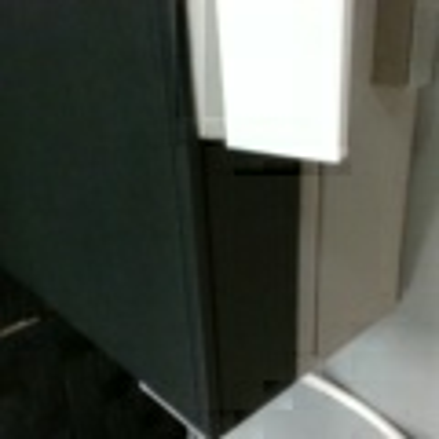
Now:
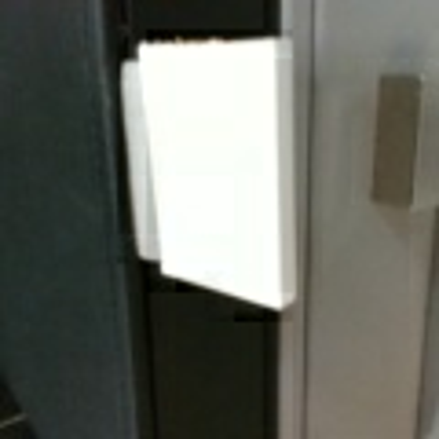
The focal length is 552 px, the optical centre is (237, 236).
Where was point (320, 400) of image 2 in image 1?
[330, 259]
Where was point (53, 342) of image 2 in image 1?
[100, 228]
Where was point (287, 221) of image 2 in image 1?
[342, 89]
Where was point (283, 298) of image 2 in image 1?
[340, 152]
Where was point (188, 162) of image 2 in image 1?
[254, 47]
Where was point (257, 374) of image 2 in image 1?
[285, 237]
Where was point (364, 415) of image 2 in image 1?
[362, 271]
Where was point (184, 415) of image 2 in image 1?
[233, 270]
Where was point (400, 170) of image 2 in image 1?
[398, 54]
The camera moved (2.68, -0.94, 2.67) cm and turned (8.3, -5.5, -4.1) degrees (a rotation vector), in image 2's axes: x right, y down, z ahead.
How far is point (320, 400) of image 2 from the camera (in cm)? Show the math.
Match in image 1: (330, 259)
Lens distortion: small
Corrected for the turn = (330, 259) rotated by (-8.3, 5.5, 4.1) degrees = (383, 350)
Parallax in x = 383 − 320 = 63 px
Pixels from centre = 383 − 237 = 146 px
Depth = (focal length × move right − pixels from centre × move ahead) / parallax = (552 × 2.68 − 146 × 2.67) / 63 = (1479.36 − 389.82) / 63 = 1089.54 / 63 = 17.3 cm
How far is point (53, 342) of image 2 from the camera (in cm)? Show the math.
Match in image 1: (100, 228)
Lens distortion: small
Corrected for the turn = (100, 228) rotated by (-8.3, 5.5, 4.1) degrees = (152, 300)
Parallax in x = 152 − 53 = 99 px
Pixels from centre = 152 − 237 = -85 px
Depth = (focal length × move right − pixels from centre × move ahead) / parallax = (552 × 2.68 − (-85) × 2.67) / 99 = (1479.36 − (-226.95)) / 99 = 1706.31 / 99 = 17.2 cm
